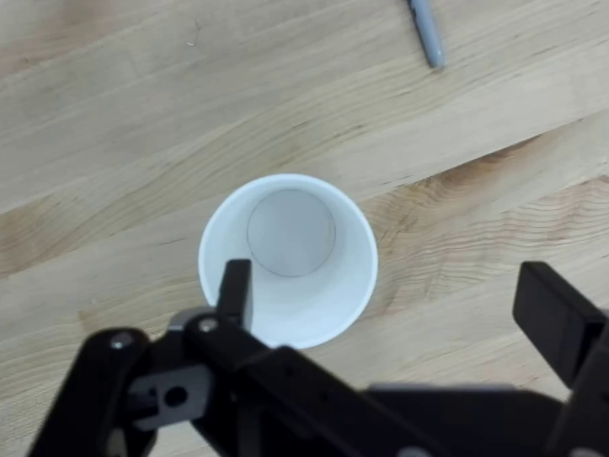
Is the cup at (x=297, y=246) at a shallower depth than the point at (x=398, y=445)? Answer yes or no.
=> No.
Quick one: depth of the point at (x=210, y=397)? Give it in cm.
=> 11.7
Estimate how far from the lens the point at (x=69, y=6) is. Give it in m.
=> 0.324
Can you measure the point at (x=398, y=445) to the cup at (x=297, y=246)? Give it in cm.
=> 26.9
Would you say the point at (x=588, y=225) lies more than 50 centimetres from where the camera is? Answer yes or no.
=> No.
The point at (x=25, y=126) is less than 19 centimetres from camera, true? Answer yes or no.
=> No.
